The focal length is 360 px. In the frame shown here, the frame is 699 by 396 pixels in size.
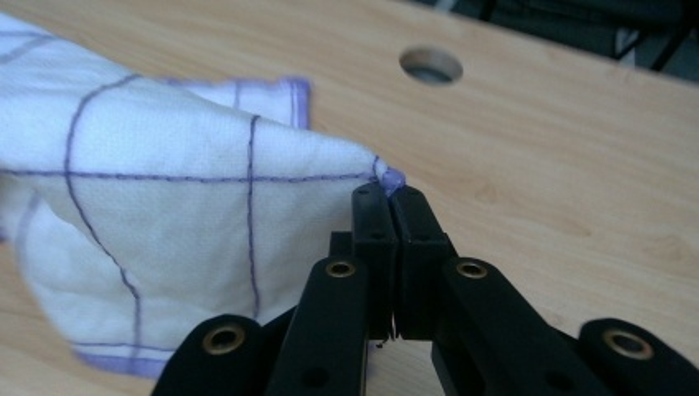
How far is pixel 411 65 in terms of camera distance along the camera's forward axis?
29.1 cm

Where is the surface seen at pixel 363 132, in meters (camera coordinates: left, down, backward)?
(-0.009, -0.041, -0.228)

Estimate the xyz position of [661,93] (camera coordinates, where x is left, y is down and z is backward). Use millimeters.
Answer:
(-246, -82, -280)

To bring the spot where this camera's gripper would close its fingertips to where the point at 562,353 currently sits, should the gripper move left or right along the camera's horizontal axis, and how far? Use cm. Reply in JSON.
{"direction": "right", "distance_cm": 2.2}

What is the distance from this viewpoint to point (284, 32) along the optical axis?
28.9 centimetres

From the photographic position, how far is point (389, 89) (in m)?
0.256

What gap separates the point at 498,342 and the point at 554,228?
0.168 metres

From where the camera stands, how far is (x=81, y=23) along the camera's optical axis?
0.897ft

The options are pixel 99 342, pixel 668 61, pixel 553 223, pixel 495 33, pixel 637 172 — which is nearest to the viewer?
pixel 99 342

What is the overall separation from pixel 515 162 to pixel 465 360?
18.1cm

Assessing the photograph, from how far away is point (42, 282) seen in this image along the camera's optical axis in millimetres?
146

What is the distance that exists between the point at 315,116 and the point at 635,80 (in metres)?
0.263

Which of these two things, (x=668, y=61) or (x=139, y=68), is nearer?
(x=139, y=68)

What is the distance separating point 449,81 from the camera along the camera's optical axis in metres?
0.287

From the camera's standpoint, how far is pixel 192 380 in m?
0.050

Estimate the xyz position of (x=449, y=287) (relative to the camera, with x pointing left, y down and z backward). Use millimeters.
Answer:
(-20, 18, -70)

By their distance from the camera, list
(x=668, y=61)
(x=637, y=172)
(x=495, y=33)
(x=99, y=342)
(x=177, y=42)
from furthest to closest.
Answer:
1. (x=668, y=61)
2. (x=495, y=33)
3. (x=177, y=42)
4. (x=637, y=172)
5. (x=99, y=342)

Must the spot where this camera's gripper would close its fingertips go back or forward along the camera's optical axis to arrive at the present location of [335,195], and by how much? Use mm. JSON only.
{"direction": "forward", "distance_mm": 35}

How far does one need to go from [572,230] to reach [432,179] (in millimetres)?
81

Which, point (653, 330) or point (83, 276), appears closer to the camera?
point (83, 276)

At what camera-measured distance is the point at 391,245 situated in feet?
0.258

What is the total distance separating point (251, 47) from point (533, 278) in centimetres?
24.7

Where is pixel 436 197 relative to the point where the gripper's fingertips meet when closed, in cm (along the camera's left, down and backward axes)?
(-4.0, -0.7, -9.1)

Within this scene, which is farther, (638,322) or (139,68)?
(139,68)

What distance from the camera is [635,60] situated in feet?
3.206

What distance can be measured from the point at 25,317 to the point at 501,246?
219 millimetres

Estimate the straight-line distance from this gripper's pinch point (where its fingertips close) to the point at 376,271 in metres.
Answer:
0.034
